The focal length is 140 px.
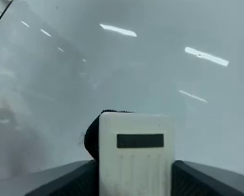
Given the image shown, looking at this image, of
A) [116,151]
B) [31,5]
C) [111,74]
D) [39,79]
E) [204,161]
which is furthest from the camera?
[31,5]

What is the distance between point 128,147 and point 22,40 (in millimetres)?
478

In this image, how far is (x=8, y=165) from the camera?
0.30m

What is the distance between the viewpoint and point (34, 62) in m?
0.33

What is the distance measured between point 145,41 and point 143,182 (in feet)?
0.76

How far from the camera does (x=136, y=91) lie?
23.6 centimetres

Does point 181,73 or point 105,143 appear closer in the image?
point 105,143

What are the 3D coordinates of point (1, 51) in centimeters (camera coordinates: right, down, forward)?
(-43.3, -16.0, 41.8)

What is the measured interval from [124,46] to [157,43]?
0.204ft

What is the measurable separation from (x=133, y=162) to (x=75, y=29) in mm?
323

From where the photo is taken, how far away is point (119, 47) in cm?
26.3

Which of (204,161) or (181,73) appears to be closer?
(204,161)

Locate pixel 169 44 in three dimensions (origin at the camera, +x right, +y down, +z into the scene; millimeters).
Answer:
(84, -95, 234)

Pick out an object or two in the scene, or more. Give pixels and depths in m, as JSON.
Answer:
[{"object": "whiteboard", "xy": [207, 73], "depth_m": 0.205}, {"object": "white eraser", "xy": [133, 185], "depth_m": 0.082}]

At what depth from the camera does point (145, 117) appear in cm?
9.4

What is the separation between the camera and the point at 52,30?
33.8 cm

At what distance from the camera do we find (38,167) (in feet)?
0.89

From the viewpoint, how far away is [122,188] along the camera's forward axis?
0.08 meters
